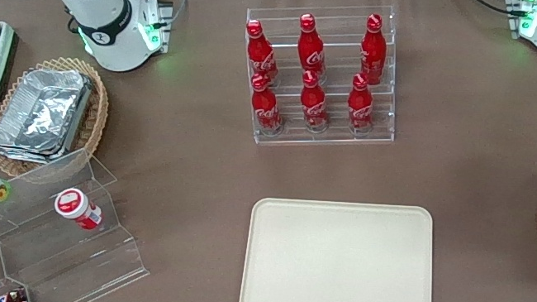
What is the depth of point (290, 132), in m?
1.20
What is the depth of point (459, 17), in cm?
130.2
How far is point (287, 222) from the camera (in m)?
1.13
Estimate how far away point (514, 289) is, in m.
1.06
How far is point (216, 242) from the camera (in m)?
1.12
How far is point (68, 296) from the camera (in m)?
1.09
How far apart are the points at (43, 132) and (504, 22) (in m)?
1.09
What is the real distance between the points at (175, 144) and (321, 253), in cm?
42.3
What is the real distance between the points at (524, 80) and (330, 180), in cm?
50.4
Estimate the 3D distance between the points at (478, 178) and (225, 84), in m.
0.62
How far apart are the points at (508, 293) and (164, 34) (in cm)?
100.3
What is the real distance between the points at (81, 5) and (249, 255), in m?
0.62
